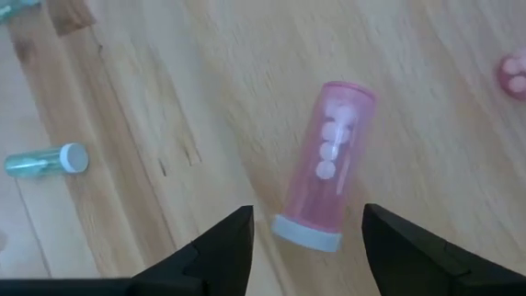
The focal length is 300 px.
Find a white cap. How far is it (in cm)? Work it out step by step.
Pixel: (74, 159)
Edges: (74, 142), (74, 173)
Size in the image = 173 - 142 = 31 px
True size ~ 2.7 cm
Distance = focal length * true size / size in the image = 300 * 2.7 / 31 = 26.1 cm
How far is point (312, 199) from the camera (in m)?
0.126
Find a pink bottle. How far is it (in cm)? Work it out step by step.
Pixel: (309, 222)
Edges: (302, 245), (355, 84)
Size in the image = sqrt((355 - 302)**2 + (245 - 84)**2) = 169 px
True size ~ 7.2 cm
Distance = focal length * true size / size in the image = 300 * 7.2 / 169 = 12.8 cm
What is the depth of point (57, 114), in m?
0.283
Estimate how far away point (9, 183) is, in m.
0.283
